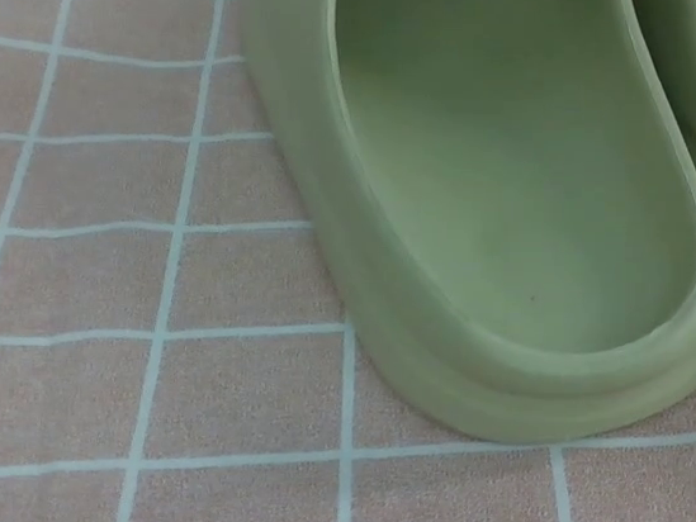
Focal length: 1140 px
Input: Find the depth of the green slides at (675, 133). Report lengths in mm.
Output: about 281 millimetres
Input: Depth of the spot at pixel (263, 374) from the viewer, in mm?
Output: about 283 millimetres
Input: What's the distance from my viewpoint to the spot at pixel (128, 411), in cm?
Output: about 27.9 centimetres
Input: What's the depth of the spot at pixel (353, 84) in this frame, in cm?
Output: about 33.8 centimetres
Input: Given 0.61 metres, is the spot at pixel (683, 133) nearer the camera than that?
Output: yes
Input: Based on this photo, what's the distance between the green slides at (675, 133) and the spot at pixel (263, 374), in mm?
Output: about 119 millimetres
